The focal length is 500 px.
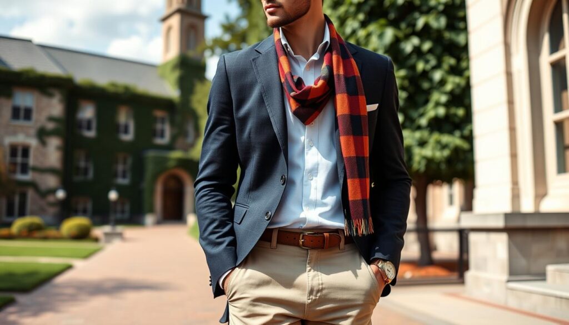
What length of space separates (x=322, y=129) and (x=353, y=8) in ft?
27.8

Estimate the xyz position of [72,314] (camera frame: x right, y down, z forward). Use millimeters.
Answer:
(-2984, 2143, 7027)

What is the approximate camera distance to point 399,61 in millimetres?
9688

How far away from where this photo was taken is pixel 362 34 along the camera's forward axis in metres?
9.54

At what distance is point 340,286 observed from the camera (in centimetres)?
192

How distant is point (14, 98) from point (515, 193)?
31.4 metres

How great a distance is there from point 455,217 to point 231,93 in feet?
56.8

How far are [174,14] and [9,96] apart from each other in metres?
14.8

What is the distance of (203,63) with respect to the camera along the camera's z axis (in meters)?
38.6

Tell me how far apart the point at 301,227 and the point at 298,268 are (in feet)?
0.52

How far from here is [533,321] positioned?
5719 millimetres

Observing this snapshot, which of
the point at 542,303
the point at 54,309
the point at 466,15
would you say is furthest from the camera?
the point at 466,15

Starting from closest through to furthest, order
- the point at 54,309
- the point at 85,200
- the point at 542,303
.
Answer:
1. the point at 542,303
2. the point at 54,309
3. the point at 85,200

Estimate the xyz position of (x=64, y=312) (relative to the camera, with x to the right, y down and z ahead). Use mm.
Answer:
(-3162, 2153, 7164)

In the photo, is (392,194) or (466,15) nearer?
(392,194)

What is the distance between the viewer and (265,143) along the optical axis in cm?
202

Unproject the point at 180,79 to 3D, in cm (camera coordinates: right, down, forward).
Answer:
(-783, -626, 3772)

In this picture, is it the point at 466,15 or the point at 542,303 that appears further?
the point at 466,15

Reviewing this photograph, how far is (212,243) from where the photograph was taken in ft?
6.47

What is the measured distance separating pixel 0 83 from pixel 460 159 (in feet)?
96.5

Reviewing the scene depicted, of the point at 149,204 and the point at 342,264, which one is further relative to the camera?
the point at 149,204

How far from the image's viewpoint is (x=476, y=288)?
7.43 meters

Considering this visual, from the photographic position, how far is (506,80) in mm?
7230
